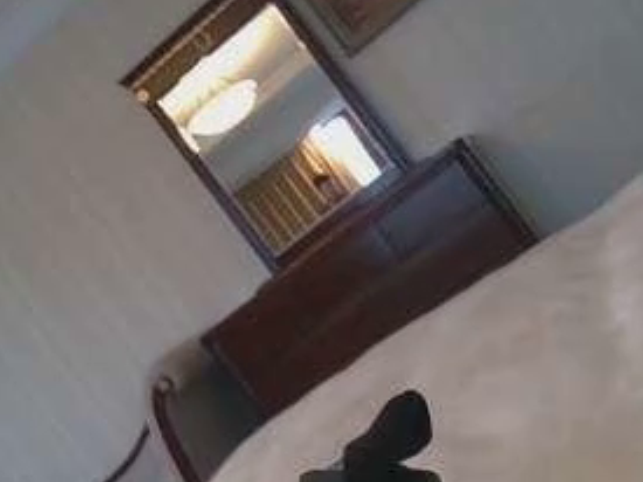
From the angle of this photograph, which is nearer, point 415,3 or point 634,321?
point 634,321

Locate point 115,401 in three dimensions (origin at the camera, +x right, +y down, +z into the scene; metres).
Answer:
(-0.875, 0.684, 3.880)

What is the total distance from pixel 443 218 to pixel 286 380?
790 millimetres

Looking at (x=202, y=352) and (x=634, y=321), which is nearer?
(x=634, y=321)

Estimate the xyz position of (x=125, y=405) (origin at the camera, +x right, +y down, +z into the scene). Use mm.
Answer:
(-834, 703, 3874)

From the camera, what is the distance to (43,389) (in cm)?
395.2

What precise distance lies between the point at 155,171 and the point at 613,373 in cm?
324.0

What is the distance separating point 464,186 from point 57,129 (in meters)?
1.76

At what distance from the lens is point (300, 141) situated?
3545 millimetres

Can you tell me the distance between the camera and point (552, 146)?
11.061ft

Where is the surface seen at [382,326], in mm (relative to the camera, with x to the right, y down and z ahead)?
(207, 293, 3121)

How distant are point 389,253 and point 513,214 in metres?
0.43

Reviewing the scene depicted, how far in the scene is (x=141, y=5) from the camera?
3.65 metres

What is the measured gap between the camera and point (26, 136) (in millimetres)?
3825

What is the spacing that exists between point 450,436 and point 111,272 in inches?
126.61

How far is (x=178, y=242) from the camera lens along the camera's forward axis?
3.73 meters

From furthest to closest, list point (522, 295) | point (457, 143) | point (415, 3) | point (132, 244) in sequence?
point (132, 244)
point (415, 3)
point (457, 143)
point (522, 295)

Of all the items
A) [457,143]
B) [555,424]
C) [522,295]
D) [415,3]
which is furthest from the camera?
[415,3]

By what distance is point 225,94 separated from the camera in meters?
3.58

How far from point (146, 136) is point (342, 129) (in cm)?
81.1

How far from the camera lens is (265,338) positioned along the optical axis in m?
3.22

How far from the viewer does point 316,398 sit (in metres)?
1.50

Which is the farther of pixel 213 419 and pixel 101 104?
pixel 101 104
